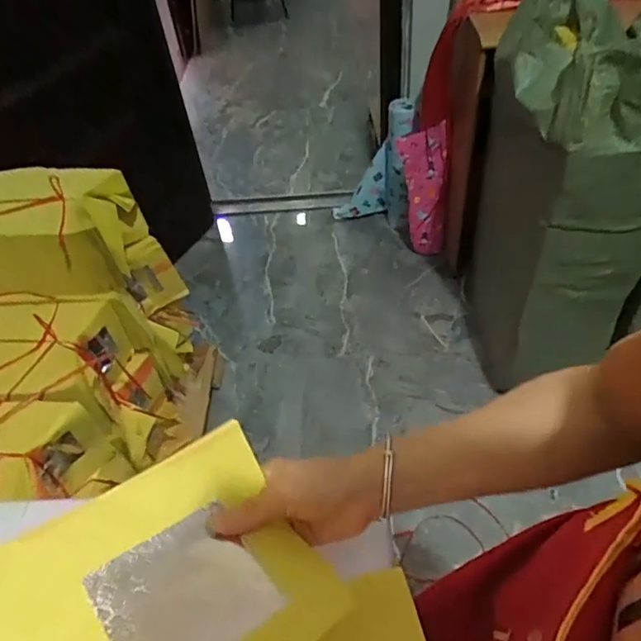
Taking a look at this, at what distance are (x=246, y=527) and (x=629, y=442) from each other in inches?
10.37

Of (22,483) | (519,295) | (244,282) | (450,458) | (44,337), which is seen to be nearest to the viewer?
(450,458)

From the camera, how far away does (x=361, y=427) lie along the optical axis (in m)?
1.558

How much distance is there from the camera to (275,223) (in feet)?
7.786

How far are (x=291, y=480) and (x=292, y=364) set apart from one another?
1.349 metres

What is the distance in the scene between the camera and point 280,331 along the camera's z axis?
183.3 cm

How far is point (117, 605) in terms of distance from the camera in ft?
1.076

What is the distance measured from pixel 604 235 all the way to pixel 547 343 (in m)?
0.413

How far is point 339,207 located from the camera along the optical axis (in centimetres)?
224.9

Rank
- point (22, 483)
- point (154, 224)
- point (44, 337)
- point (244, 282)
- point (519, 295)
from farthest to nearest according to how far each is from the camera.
point (154, 224) → point (244, 282) → point (519, 295) → point (44, 337) → point (22, 483)

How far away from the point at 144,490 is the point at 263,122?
105.81 inches

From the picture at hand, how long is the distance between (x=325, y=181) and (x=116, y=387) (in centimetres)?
152.8

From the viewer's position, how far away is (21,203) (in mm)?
1087

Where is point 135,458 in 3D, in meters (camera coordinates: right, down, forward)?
(-0.391, 0.291, 1.122)

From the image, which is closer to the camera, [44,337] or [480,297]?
[44,337]

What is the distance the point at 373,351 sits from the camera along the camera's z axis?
174.9cm

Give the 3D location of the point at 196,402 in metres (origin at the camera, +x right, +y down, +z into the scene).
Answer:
(-0.346, 0.229, 1.483)

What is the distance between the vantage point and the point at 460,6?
4.770 feet

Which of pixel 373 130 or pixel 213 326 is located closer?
pixel 213 326

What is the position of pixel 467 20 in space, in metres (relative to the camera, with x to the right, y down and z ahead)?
(0.421, -0.858, 1.522)

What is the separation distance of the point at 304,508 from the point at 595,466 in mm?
202

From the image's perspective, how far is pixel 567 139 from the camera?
43.45 inches

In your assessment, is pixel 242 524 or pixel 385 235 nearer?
pixel 242 524
